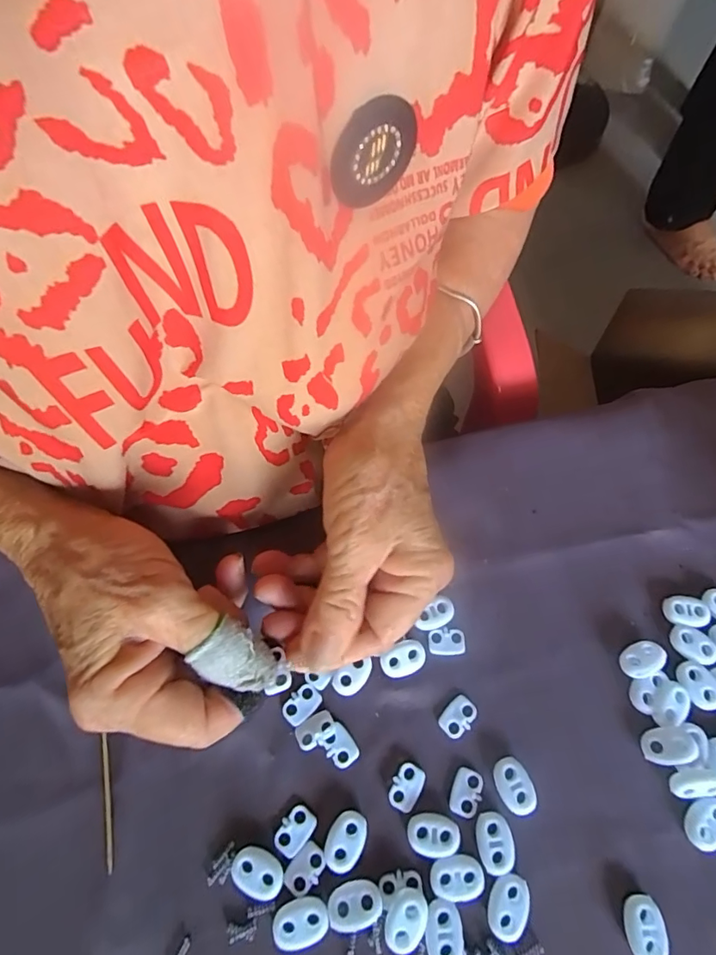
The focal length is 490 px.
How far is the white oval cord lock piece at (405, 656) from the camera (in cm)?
24.6
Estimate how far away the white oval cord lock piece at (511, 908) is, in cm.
20.3
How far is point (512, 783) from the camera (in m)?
0.22
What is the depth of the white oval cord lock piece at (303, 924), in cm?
20.1
